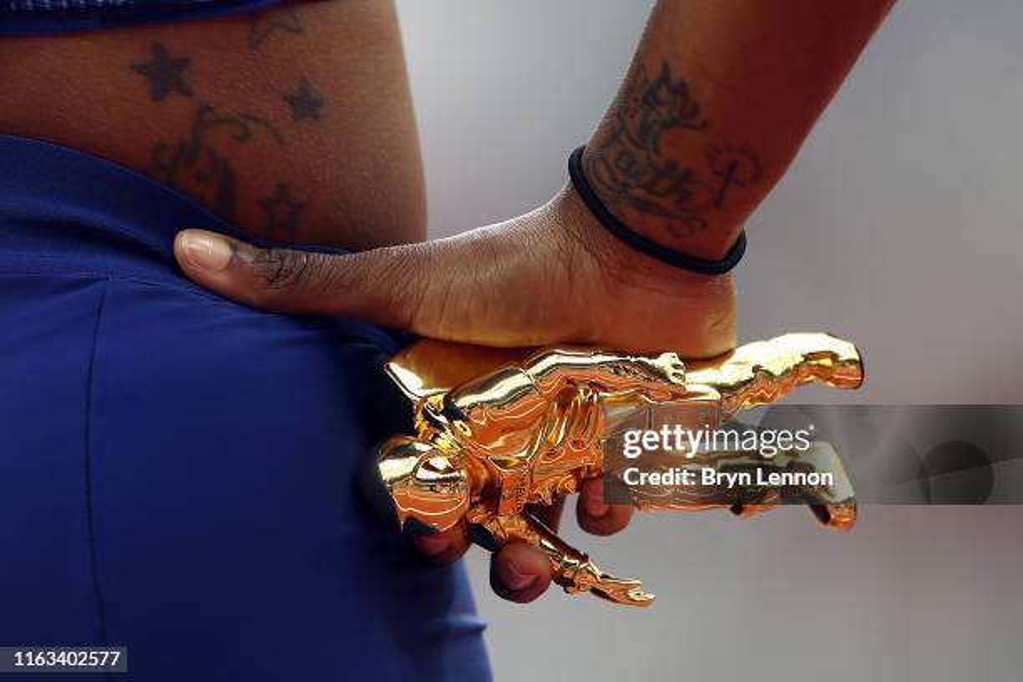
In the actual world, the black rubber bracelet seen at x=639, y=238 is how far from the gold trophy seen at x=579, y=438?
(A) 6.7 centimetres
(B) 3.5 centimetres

A

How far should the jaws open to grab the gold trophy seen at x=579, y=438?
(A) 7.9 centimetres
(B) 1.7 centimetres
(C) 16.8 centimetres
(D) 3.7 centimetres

A

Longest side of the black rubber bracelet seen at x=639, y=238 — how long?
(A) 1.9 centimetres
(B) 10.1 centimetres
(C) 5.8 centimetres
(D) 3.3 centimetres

C

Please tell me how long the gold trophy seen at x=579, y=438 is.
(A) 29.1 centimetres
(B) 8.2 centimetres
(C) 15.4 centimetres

C

